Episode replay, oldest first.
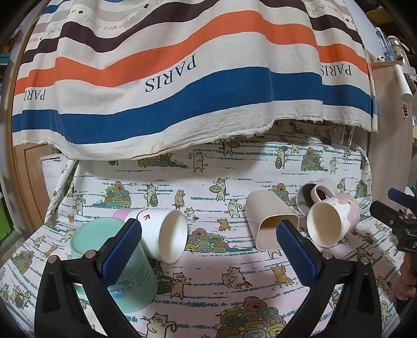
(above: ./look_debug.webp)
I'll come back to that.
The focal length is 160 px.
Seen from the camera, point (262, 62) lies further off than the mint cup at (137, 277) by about 9 cm.
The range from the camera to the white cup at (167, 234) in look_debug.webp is 24 cm.
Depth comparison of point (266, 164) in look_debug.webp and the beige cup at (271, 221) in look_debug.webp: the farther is point (266, 164) in look_debug.webp.
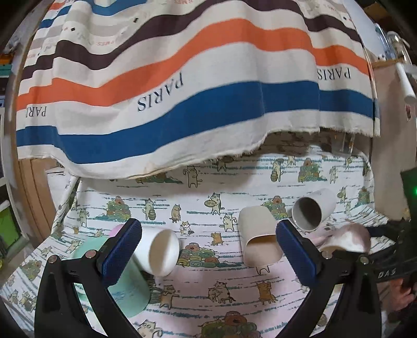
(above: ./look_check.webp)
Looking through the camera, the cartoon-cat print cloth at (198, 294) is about 18 cm away.
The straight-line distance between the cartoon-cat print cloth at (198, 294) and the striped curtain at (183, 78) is 34 cm.
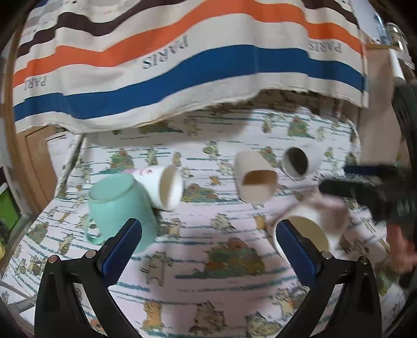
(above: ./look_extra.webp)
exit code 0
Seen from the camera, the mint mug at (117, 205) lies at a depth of 16 cm.
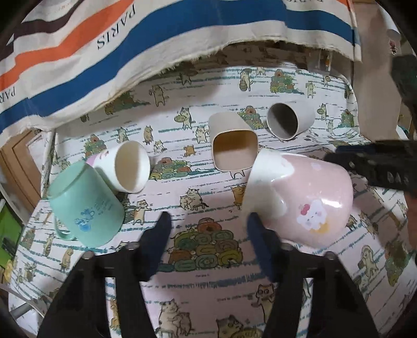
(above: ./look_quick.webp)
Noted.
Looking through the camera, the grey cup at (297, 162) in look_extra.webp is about 39 cm away.
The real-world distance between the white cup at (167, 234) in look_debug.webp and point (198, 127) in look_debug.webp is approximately 18 cm.
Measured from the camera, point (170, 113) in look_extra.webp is 28 cm away.
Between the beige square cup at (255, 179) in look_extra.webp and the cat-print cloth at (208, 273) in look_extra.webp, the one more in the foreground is the cat-print cloth.
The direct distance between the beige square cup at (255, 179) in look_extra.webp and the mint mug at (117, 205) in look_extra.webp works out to 26 cm.
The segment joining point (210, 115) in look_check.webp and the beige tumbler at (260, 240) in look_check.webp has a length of 24 cm.
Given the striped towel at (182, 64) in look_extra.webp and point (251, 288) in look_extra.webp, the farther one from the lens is the striped towel at (182, 64) in look_extra.webp.
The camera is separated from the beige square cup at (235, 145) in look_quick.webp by 28 cm.
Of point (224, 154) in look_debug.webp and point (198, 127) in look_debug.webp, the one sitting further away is point (224, 154) in look_debug.webp.
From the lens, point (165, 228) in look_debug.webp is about 24 cm away.
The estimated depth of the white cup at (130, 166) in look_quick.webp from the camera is 25 cm.
